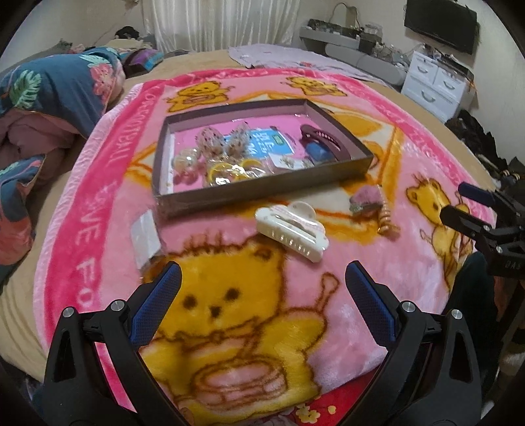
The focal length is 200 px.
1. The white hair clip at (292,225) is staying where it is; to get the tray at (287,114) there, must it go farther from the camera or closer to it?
closer
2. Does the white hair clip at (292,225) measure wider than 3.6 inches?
no
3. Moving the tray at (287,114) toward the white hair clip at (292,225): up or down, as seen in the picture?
down
